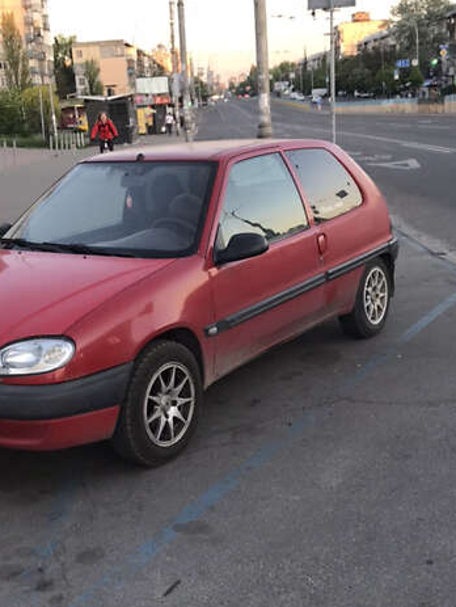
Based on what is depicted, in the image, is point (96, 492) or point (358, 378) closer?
point (96, 492)

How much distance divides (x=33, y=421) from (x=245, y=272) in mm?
1616

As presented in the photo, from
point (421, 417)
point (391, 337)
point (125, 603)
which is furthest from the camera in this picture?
point (391, 337)

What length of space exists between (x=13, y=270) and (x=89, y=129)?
152 ft

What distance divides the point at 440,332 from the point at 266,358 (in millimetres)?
1488

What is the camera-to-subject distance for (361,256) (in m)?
5.95

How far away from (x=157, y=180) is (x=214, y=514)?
2.18 m

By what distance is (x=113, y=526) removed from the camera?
3603mm

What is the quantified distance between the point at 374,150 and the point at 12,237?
80.8 ft

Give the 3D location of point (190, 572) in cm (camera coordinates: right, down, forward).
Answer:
(-15, 108, 323)

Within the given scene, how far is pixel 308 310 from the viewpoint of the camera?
5402mm

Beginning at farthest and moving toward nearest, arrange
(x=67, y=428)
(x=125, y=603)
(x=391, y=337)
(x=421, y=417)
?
1. (x=391, y=337)
2. (x=421, y=417)
3. (x=67, y=428)
4. (x=125, y=603)

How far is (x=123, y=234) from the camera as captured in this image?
4.73 m

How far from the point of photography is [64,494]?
3.94 m

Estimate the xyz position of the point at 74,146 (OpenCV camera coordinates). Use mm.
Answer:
(-9604, -9779, 51054)

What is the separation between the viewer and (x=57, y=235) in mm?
4911

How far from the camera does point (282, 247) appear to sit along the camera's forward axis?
200 inches

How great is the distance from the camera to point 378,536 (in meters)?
3.44

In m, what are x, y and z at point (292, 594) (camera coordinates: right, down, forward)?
(0.25, 1.10, 3.05)

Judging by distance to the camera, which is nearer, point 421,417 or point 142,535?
point 142,535

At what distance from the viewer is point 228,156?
4.96 meters

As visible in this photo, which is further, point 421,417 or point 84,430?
point 421,417

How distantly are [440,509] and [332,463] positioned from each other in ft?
2.27
